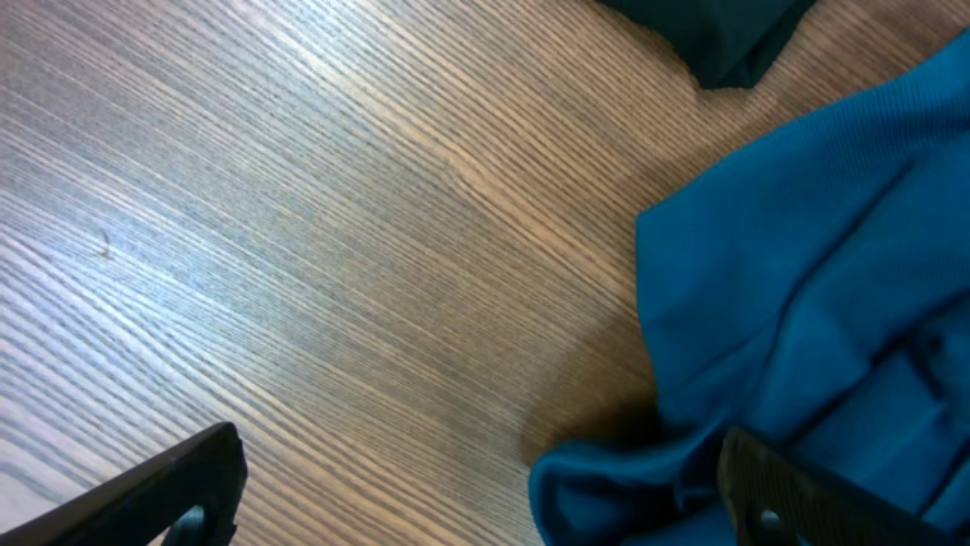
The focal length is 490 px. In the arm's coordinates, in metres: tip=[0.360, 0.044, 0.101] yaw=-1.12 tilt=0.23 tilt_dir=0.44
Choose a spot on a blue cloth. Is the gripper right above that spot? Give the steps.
Blue cloth: pixel (804, 252)
Where the gripper would land: (483, 294)
Gap right in the picture ≈ 0.123 m
Gap up in the picture ≈ 0.022 m
Picture right, in the arm's axes = (cos(yaw), sin(yaw)) = (cos(-1.12), sin(-1.12)) = (0.436, -0.900)
Picture up, in the arm's axes = (-sin(yaw), cos(yaw)) = (0.900, 0.436)
Move = gap right × picture right + gap up × picture up = 0.123 × (0.436, -0.900) + 0.022 × (0.900, 0.436) = (0.073, -0.101) m
Target = tip + move = (0.360, 0.044) + (0.073, -0.101) = (0.433, -0.057) m
Length of the move = √(0.073² + (-0.101)²) = 0.125 m
Lined up (within 0.02 m)? 0.125 ≥ 0.02, so no
